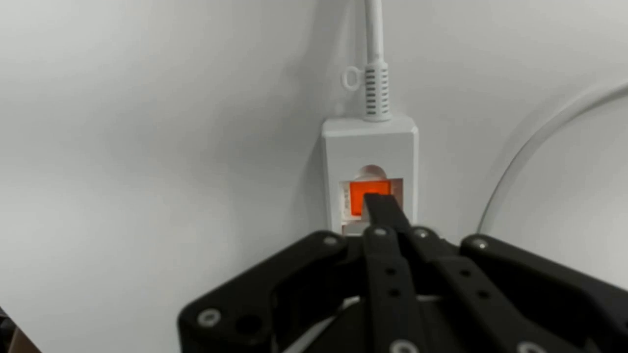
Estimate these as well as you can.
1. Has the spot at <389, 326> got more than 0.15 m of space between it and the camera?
no
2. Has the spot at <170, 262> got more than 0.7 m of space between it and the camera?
no
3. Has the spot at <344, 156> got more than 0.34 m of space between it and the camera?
no
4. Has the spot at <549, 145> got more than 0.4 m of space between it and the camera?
no
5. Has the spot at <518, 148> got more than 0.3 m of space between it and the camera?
no
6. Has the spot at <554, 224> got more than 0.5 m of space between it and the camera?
no
